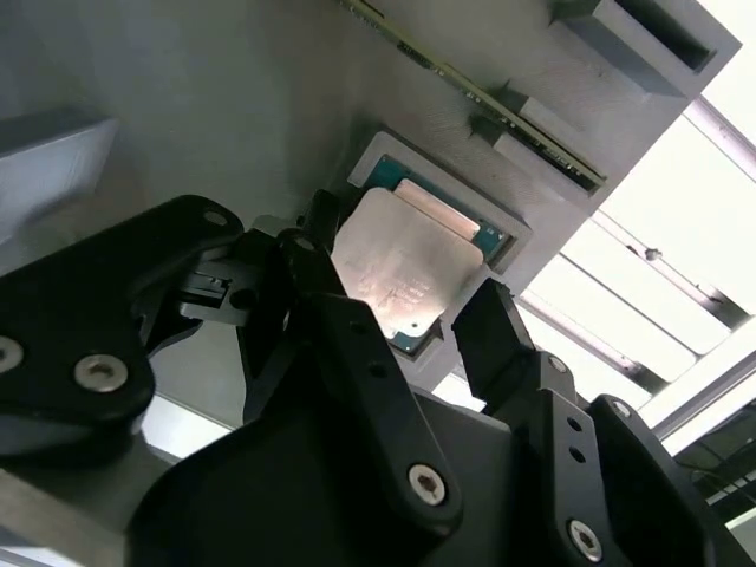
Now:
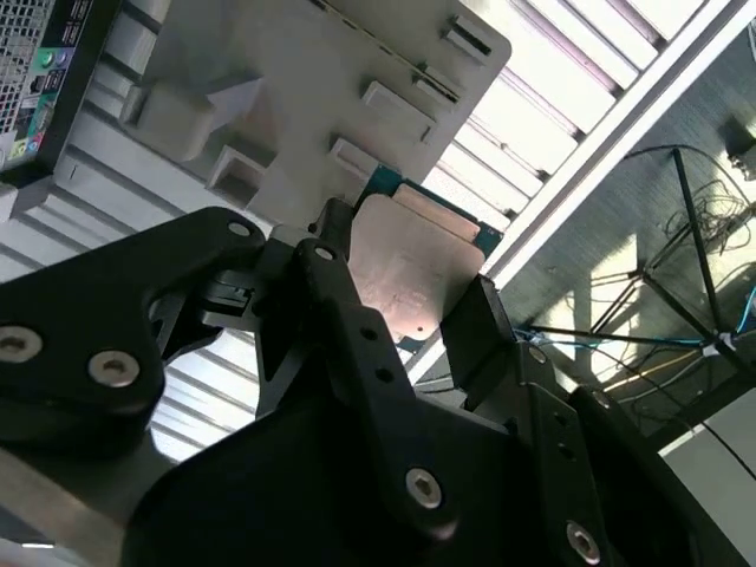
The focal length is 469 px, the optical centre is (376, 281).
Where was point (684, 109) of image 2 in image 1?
hidden
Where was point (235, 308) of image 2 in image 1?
on the gripper
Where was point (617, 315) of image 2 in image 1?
hidden
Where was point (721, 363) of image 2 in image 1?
out of view
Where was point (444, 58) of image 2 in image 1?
[557, 73]
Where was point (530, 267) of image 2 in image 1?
hidden
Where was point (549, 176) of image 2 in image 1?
[745, 316]
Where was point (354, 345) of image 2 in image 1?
on the gripper
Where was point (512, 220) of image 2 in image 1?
[652, 390]
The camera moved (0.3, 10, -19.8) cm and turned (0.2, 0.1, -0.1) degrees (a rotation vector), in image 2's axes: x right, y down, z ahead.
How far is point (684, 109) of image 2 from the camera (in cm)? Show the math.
Match in image 1: hidden, so can't triangulate
Depth: about 113.6 cm
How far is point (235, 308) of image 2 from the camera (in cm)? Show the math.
Match in image 1: it moves with the camera, so can't triangulate
Depth: about 10.5 cm
